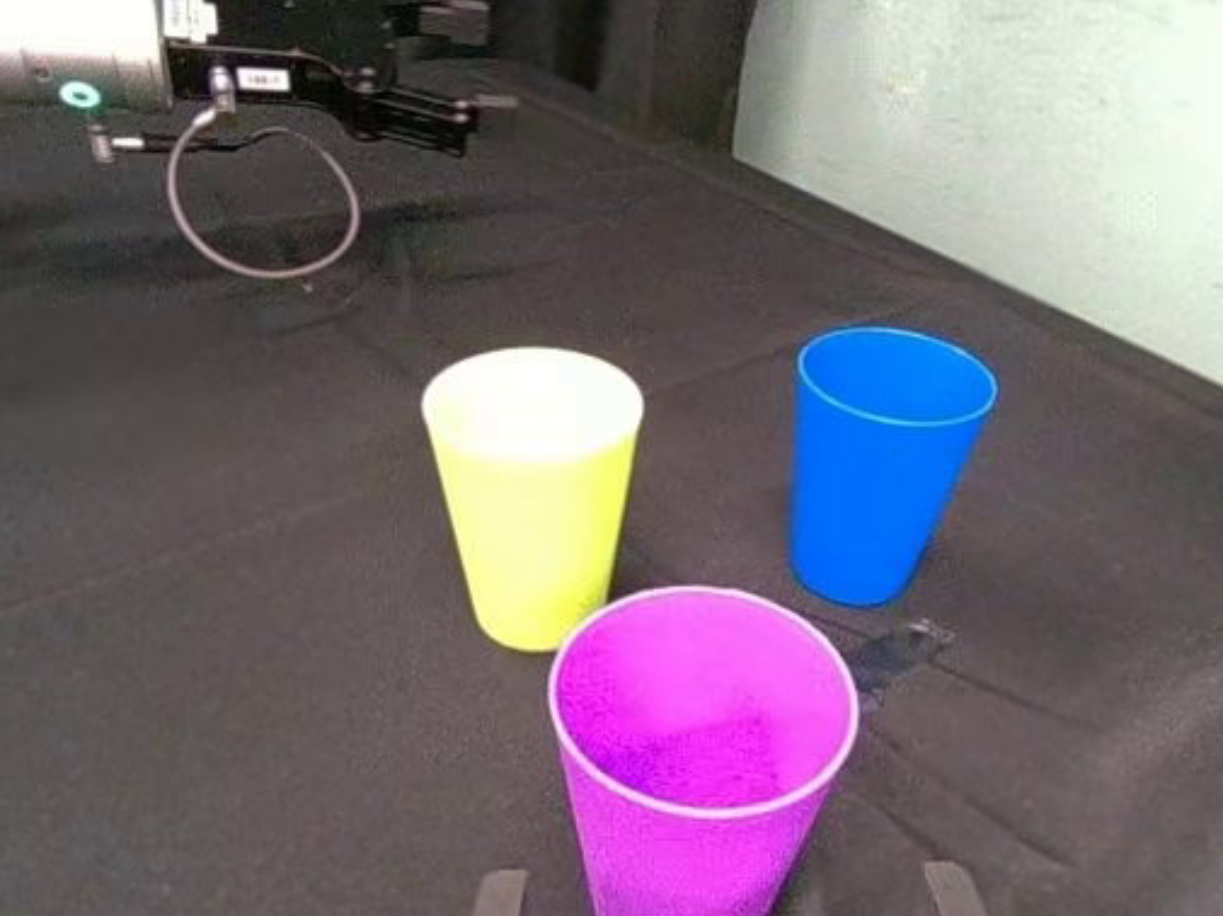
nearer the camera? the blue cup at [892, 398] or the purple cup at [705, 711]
The purple cup.
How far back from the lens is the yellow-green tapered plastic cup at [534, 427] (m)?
0.307 m.
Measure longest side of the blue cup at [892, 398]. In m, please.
0.094 m.
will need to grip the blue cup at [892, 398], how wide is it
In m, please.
0.054 m.
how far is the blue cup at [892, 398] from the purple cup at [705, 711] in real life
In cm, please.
15.9 cm.
